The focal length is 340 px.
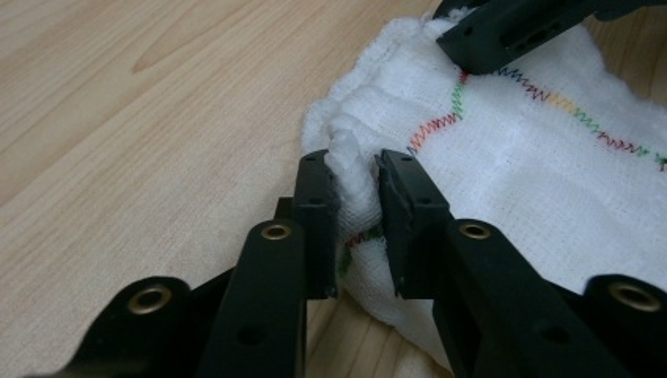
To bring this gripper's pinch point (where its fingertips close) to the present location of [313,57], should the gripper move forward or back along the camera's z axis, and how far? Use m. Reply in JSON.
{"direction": "forward", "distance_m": 0.030}

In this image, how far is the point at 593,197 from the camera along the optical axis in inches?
3.96

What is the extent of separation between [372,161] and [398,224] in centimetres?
2.5

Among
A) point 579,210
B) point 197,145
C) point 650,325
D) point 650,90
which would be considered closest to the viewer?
point 650,325

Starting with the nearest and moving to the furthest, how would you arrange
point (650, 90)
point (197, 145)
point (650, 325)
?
point (650, 325), point (197, 145), point (650, 90)

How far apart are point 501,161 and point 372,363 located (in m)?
0.07

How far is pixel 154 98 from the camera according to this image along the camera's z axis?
12.5 centimetres

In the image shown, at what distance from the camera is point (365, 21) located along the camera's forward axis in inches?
5.81

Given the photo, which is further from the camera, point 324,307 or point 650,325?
point 324,307

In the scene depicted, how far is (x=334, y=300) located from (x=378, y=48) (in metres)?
0.09

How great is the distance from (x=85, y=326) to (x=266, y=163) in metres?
0.07

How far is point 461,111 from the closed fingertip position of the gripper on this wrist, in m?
0.04

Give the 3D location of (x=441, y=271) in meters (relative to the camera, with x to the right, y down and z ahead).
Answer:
(0.023, 0.018, 0.073)

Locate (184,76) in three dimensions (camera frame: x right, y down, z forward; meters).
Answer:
(-0.057, -0.043, 0.129)

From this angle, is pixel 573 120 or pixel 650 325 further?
pixel 573 120

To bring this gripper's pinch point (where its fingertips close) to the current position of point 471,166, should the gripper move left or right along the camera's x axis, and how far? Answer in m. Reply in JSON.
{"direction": "right", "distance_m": 0.037}

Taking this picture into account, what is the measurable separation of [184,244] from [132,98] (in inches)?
2.38

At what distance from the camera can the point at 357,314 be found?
101mm

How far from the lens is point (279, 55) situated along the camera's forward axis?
5.37 inches

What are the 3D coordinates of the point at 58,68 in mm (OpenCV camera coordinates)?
(-103, -45, 127)

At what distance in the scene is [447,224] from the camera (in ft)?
0.23

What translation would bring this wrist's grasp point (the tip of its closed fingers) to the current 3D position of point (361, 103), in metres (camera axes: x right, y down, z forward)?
(0.004, -0.023, 0.001)

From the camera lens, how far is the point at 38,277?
98 mm

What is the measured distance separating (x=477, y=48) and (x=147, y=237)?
12.5cm

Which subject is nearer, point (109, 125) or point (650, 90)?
point (109, 125)

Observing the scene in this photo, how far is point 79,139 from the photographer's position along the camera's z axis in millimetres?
116

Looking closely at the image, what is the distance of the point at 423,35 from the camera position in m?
0.12
